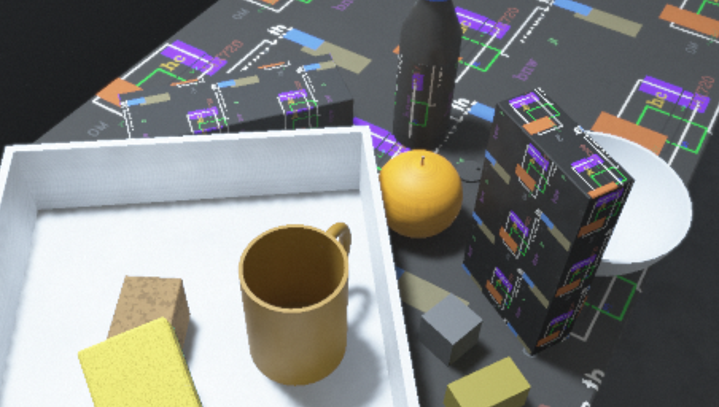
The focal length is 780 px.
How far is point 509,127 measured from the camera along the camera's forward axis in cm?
52.7

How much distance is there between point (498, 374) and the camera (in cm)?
57.1

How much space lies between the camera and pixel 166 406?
1.629 feet

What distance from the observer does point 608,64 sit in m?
0.861

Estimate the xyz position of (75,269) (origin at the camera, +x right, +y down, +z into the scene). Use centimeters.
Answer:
(-23.6, 5.5, 65.3)

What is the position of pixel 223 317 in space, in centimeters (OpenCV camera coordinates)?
(-10.8, 9.1, 62.6)

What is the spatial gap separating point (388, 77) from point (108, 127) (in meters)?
0.291

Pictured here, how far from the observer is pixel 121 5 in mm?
1007

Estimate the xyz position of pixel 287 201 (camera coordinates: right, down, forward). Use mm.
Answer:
(-65, -2, 710)

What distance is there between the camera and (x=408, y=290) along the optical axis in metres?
0.652

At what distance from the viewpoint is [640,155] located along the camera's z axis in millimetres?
692

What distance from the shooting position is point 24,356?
0.597 m

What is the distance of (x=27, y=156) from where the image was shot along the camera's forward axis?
64.7 cm
